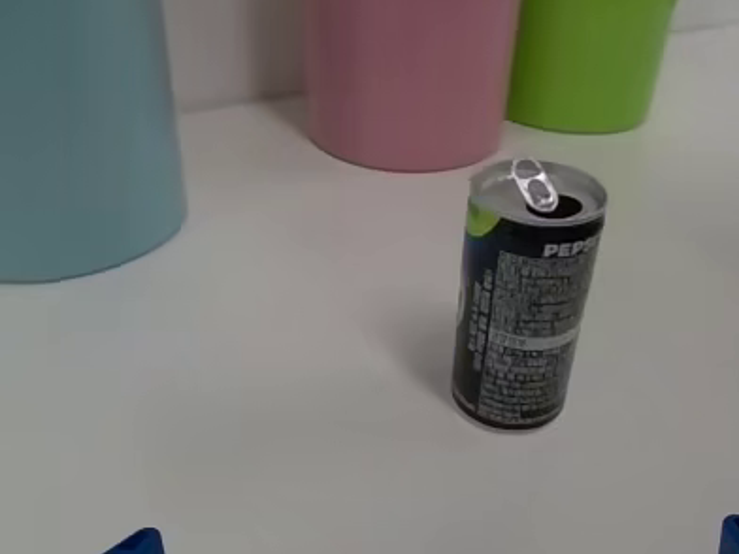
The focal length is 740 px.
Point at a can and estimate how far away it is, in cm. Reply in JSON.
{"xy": [530, 296], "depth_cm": 27.9}
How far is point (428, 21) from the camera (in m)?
0.461
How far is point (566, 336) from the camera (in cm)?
29.6
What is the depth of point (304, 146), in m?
0.550
